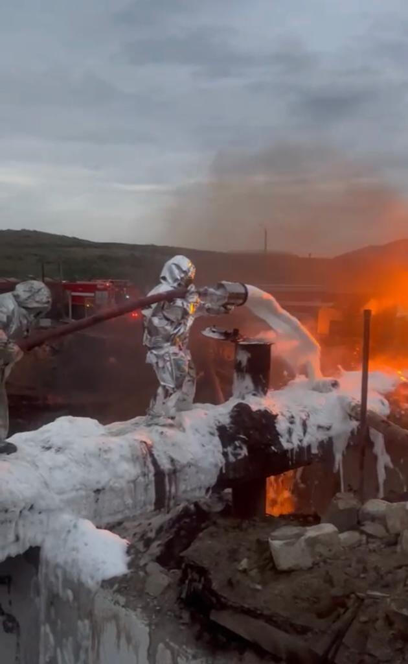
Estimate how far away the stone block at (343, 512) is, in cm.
453.5
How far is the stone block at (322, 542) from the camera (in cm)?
406.2
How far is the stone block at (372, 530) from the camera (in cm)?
431.6
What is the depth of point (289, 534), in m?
4.203
